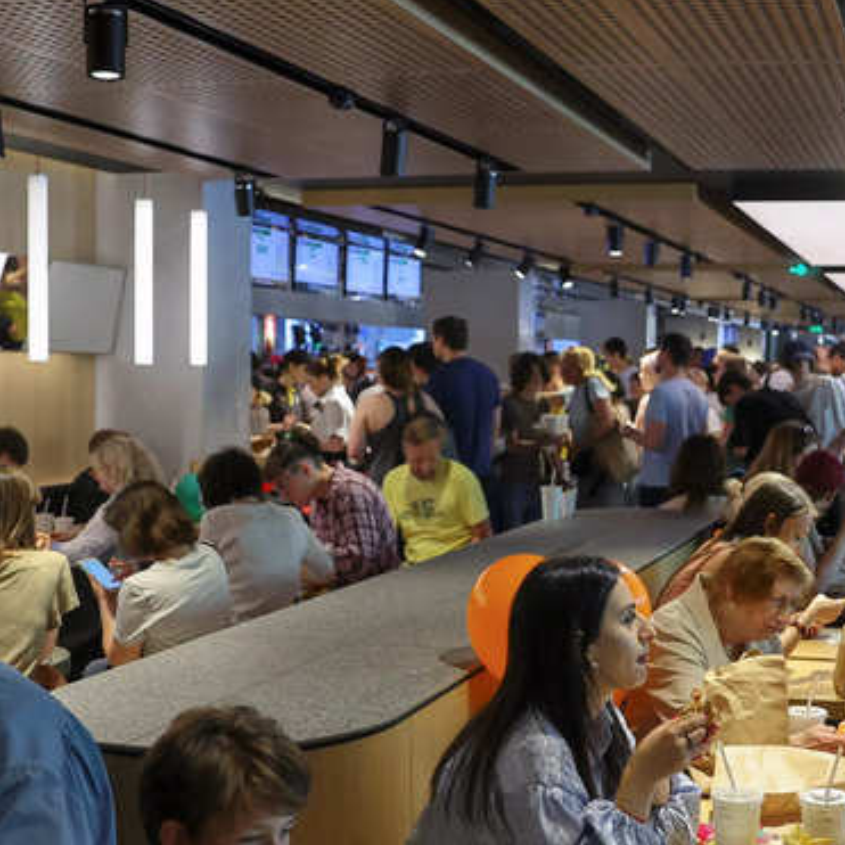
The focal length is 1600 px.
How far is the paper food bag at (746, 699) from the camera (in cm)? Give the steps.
Edges: (747, 656), (747, 745)
Physical span ≈ 21.8 cm
Span in the image = 745 − 656 = 89 px
Distance = focal length × physical span ÷ span in the image = 1600 × 21.8 ÷ 89 = 391.9 cm
